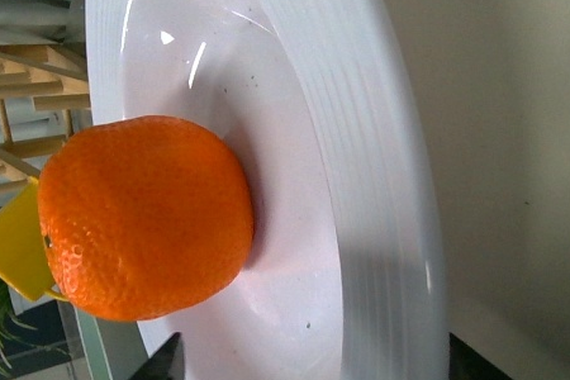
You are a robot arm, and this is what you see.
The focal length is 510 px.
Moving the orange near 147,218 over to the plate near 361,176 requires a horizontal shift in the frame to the right.
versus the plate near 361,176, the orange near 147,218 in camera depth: farther
